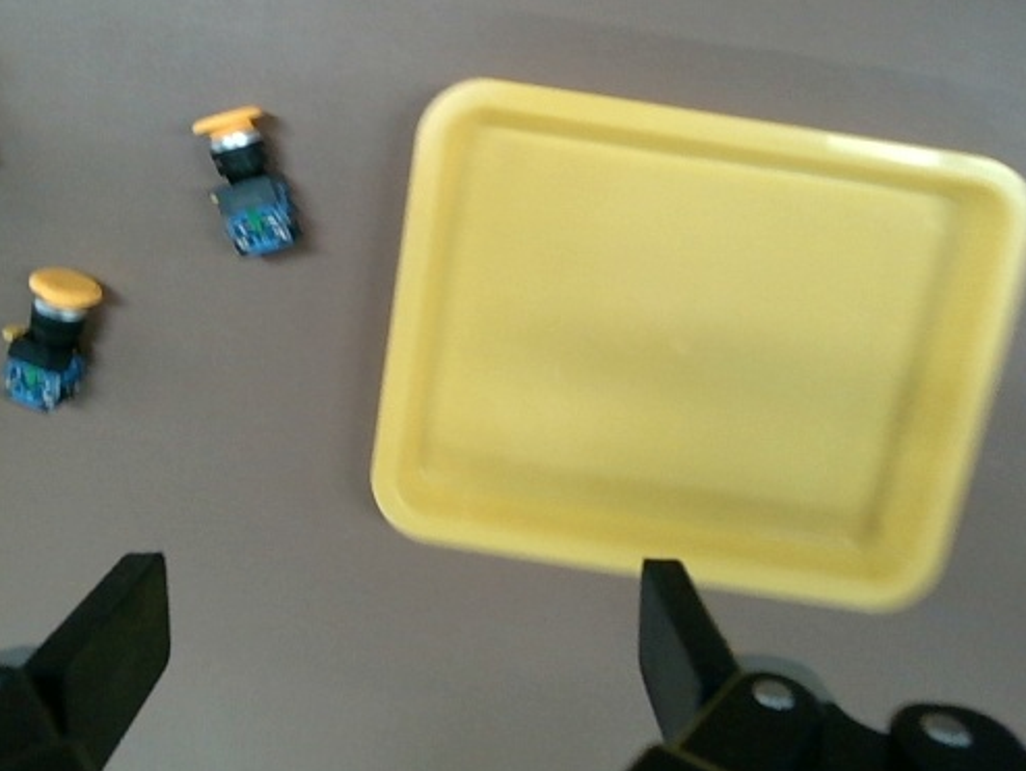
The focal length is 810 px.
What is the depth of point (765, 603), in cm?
50.0
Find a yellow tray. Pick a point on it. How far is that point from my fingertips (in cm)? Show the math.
Where the fingertips would meet: at (413, 578), depth ≈ 16.4 cm
Yellow tray: at (703, 339), depth ≈ 47.0 cm
Ahead = object depth - fingertip depth = 47.0 - 16.4 = 30.6 cm
Right of the fingertips ≈ 14.9 cm
Down from the fingertips ≈ -2.8 cm
Total distance = sqrt(ahead^2 + right^2 + down^2) = sqrt(30.6^2 + 14.9^2 + (-2.8)^2) = 34.1 cm
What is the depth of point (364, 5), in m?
0.445
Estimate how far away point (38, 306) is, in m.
0.454
